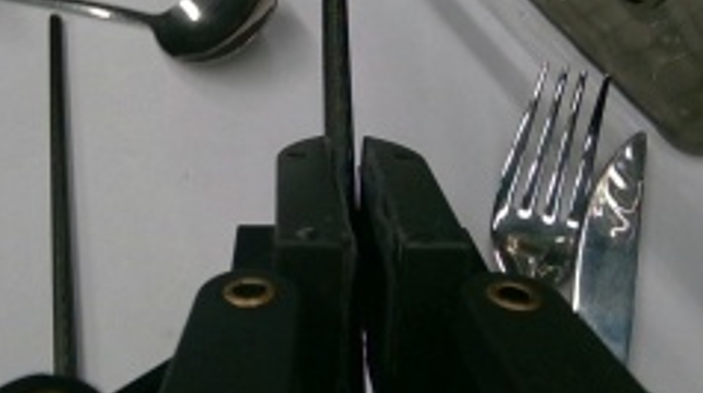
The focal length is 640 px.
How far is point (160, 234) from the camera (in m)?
0.187
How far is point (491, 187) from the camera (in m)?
0.185
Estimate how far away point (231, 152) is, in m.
0.200
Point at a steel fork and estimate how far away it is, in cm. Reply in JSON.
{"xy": [539, 237], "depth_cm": 17.2}
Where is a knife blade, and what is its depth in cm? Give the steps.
Pixel: (612, 231)
Edge pixels: (581, 243), (637, 248)
Span in the image = √((637 - 581)² + (248 - 243)²) = 56 px
Actual span ≈ 1.4 cm
Distance from the camera = focal length · actual span / span in the image = 640 · 1.4 / 56 = 16.0 cm
